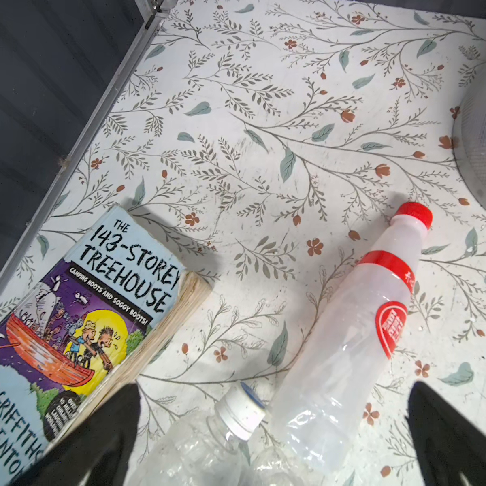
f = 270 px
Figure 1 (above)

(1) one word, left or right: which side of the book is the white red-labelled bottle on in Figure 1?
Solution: Right
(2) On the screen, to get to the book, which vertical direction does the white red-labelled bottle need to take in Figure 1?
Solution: Up
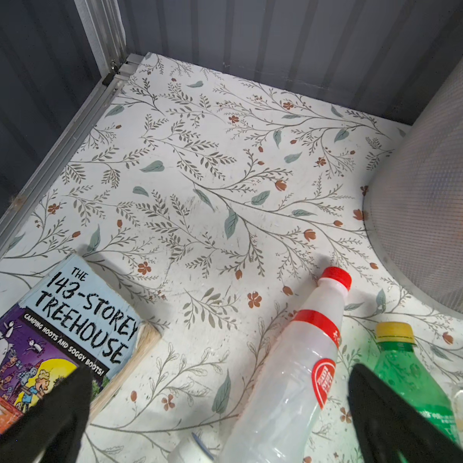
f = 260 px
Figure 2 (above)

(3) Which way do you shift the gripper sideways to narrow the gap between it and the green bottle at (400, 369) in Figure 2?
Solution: Right
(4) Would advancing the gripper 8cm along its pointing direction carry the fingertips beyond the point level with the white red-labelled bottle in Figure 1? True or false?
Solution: True
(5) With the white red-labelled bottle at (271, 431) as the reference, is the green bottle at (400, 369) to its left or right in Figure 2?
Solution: Right
